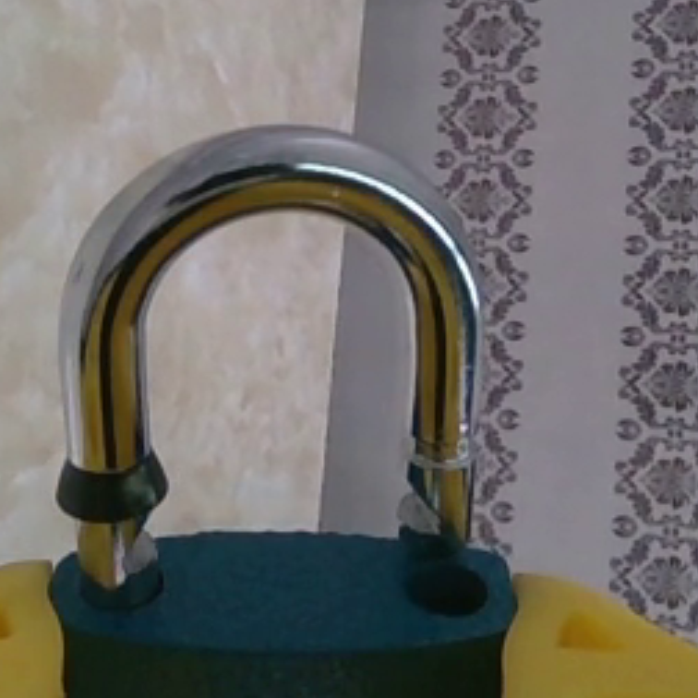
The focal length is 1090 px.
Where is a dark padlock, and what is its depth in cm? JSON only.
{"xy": [281, 696], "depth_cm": 7.7}
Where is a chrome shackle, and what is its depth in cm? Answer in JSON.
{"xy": [250, 170], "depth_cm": 7.5}
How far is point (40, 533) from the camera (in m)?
0.441
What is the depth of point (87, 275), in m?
0.077
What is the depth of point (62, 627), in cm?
8.1
